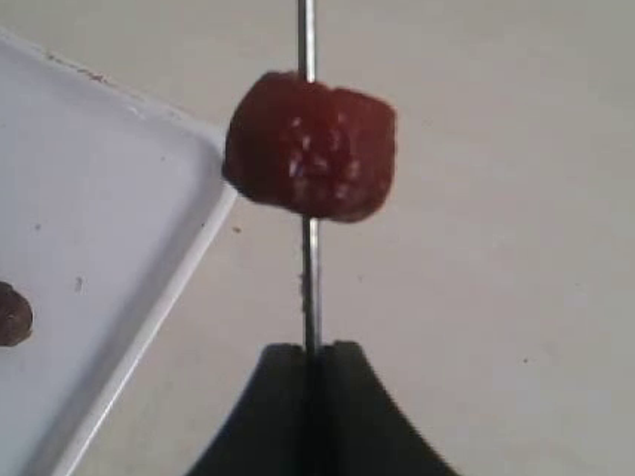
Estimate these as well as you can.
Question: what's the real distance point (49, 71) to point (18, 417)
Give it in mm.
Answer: 156

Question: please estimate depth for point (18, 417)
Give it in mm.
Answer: 289

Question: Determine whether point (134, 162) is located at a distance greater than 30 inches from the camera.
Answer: no

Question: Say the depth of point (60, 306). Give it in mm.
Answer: 303

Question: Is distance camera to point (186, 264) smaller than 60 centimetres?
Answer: yes

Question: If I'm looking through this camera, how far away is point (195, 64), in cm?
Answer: 34.3

